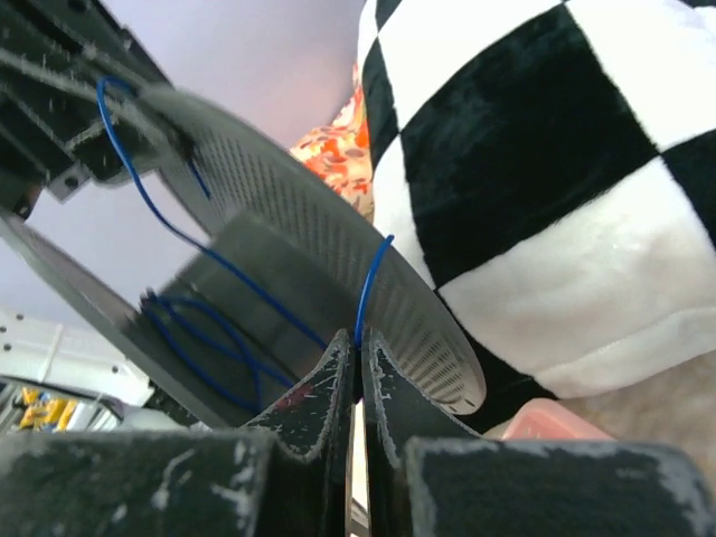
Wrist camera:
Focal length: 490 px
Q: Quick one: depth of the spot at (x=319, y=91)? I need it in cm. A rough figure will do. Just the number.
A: 84
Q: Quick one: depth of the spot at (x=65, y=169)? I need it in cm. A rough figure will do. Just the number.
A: 23
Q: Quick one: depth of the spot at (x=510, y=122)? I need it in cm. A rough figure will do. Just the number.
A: 32
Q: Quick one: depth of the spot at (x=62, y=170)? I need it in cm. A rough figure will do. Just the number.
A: 23
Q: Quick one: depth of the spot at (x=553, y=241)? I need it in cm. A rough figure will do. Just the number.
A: 29
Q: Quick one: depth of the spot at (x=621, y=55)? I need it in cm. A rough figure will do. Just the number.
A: 29
